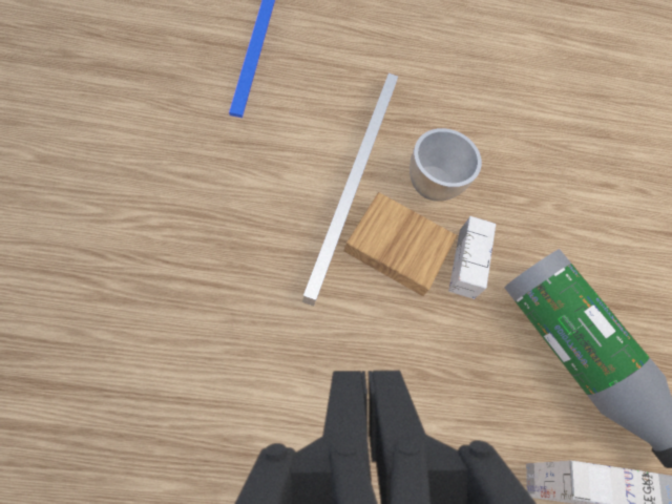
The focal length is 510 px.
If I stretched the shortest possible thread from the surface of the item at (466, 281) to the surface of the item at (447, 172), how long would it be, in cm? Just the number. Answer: 2.4
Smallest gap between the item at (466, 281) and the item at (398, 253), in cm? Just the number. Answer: 0.6
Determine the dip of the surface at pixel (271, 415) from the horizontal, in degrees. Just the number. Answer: 0
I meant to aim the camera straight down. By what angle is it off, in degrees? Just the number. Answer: 25
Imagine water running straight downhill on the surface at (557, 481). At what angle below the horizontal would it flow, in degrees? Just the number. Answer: 90
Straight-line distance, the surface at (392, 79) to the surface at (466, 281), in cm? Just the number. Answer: 22.8
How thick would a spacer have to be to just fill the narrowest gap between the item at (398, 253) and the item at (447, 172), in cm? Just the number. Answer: 2.1
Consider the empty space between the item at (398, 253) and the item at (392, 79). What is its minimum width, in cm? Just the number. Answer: 0.8
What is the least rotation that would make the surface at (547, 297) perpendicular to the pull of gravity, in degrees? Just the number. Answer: 45
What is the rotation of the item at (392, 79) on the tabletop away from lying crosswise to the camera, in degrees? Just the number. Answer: 72
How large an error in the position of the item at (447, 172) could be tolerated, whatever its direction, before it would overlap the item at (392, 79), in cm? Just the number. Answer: 3.8
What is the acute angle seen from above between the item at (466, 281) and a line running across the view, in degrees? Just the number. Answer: 75
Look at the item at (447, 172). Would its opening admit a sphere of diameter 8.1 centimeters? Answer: no
